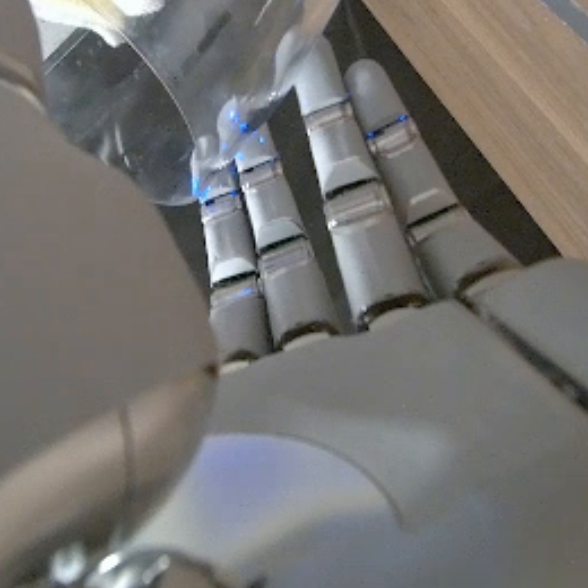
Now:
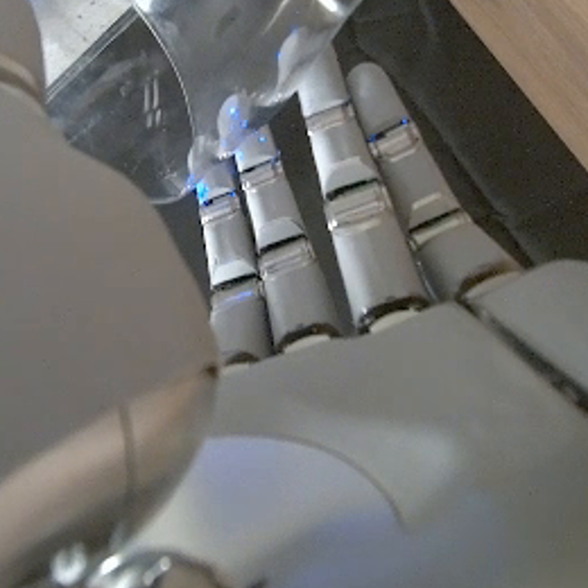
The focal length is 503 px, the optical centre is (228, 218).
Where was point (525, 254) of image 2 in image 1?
hidden
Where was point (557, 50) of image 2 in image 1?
[458, 62]
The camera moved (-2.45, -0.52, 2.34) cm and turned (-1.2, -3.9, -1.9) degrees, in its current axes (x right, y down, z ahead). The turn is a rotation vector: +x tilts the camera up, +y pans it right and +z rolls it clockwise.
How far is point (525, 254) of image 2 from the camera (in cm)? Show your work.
Same point in image 1: hidden, so can't triangulate
Estimated depth ≈ 43.6 cm
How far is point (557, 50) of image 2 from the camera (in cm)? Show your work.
Same point in image 1: (458, 62)
Lens distortion: small, but non-square pixels can throw off triangulation
Estimated depth ≈ 38.1 cm
